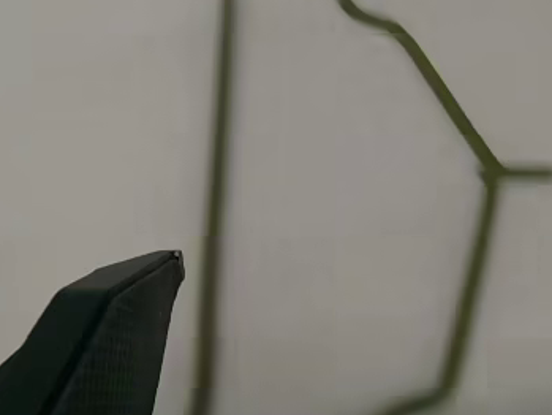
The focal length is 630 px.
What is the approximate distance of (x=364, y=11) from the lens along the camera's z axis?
0.24 m

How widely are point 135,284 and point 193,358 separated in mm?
73

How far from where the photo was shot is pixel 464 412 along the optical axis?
14.4 cm

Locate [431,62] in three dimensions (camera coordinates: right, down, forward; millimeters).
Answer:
(56, -52, 222)

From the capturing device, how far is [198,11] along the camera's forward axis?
23.3 centimetres

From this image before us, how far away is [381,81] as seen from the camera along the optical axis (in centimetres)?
21.5

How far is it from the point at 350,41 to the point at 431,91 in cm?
3.6

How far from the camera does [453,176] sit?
0.623 feet

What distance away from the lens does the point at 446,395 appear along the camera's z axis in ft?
0.48

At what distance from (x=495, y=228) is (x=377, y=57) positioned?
0.08m

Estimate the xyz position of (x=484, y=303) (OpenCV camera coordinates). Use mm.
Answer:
(56, 26, 163)

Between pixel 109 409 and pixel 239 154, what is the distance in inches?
4.91

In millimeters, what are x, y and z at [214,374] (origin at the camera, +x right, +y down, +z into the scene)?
(-14, 39, 149)

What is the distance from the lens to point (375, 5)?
241 millimetres

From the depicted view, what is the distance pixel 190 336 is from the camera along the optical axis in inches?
6.12

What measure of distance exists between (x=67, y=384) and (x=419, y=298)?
0.383 feet

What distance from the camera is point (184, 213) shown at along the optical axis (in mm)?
177
